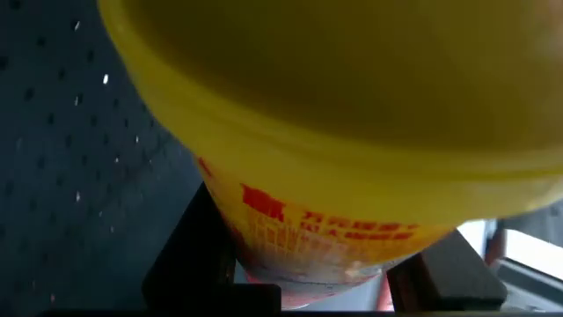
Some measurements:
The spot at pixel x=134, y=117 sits 11.2 inches from the camera.
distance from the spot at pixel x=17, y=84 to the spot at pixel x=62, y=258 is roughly 6.7 inches
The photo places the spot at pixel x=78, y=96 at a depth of 8.7 inches.
